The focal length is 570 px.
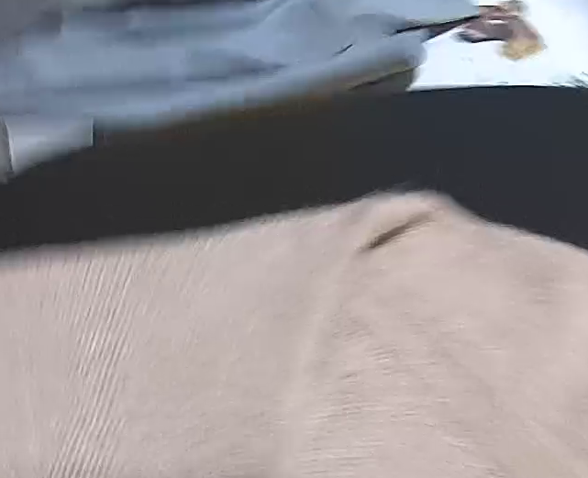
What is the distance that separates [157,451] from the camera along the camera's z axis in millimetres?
151

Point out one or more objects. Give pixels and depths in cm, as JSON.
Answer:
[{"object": "sweater", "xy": [262, 349], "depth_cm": 17.6}]

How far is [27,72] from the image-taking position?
630 mm

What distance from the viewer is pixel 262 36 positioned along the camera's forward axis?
633 millimetres

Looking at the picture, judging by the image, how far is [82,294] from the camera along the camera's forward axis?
0.656ft

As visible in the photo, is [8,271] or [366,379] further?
[8,271]

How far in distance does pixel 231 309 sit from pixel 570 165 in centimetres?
19.1

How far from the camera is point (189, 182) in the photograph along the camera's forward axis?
11.41 inches

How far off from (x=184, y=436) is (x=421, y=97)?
0.25 m

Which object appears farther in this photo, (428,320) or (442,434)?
(428,320)

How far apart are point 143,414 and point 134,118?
47.2 centimetres

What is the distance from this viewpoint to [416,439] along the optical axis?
0.15 m

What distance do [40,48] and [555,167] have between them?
627 mm

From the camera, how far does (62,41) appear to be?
0.65 meters

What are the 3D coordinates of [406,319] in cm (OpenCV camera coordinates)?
(3.8, 2.5, 18.5)

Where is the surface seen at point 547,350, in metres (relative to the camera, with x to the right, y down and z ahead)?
(0.085, 0.032, 0.172)

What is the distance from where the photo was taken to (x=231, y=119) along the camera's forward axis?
13.28 inches

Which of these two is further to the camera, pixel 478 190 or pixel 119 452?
pixel 478 190
